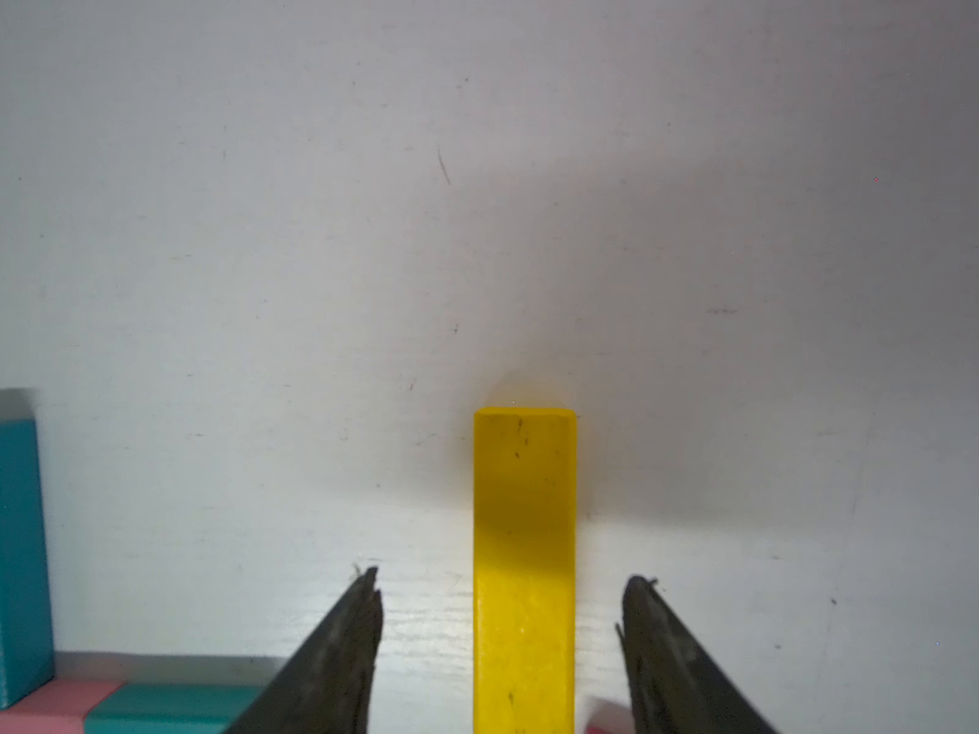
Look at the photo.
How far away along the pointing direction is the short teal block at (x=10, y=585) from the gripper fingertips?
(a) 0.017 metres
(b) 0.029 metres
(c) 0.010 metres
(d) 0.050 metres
(b) 0.029 metres
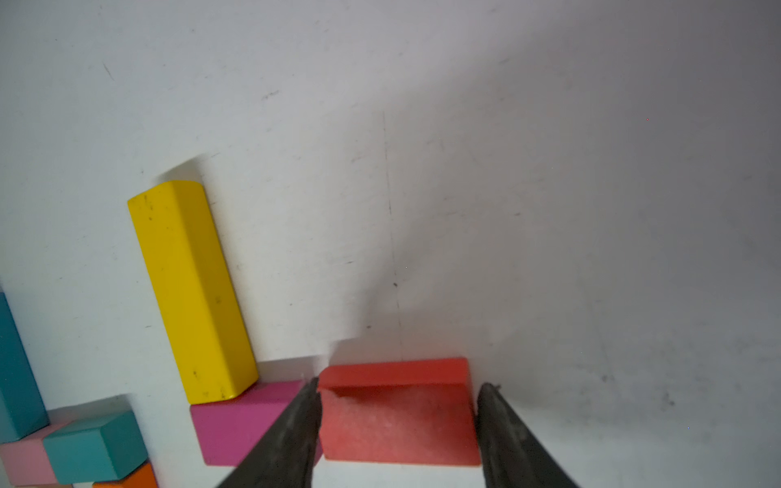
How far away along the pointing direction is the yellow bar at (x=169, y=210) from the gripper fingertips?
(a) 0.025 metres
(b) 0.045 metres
(b) 0.045 metres
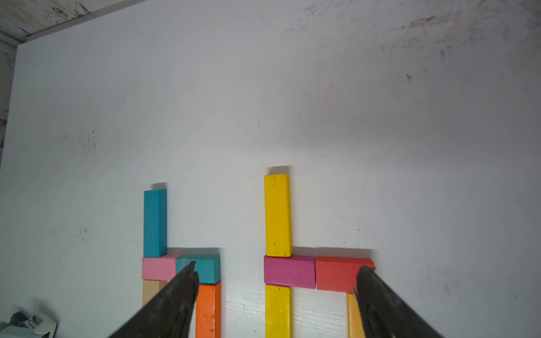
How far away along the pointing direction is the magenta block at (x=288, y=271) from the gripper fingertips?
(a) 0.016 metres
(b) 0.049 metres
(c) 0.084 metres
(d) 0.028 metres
(c) 0.084 metres
